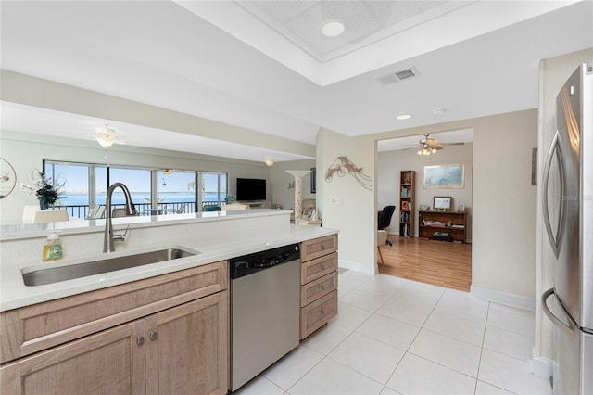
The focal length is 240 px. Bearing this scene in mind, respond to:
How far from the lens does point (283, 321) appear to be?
5.84ft

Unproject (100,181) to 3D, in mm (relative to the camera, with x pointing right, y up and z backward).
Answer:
(-4889, 405, -6098)

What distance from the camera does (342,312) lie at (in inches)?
102

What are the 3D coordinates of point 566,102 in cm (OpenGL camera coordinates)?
(140, 49, -127)

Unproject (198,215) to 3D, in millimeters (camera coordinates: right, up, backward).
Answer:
(-883, -163, -2209)

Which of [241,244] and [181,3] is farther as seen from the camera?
[241,244]

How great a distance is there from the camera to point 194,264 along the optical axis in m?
1.30

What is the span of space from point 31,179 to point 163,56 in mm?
5593

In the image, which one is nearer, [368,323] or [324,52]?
[324,52]

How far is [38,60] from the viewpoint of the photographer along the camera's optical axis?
230 centimetres

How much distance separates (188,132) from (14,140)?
146 inches

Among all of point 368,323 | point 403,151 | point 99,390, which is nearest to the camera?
point 99,390

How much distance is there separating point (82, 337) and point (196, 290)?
1.54ft

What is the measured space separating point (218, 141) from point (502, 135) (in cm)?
439

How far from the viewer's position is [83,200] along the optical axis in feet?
19.5

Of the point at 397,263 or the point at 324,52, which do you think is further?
the point at 397,263

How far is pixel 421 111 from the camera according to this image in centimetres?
265

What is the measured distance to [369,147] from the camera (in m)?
3.83

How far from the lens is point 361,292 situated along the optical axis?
310cm

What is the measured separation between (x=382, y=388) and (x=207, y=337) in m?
1.18

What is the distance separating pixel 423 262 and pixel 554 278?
119 inches

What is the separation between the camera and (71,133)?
4570mm

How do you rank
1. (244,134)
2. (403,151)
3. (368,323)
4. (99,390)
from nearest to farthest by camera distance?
(99,390)
(368,323)
(244,134)
(403,151)
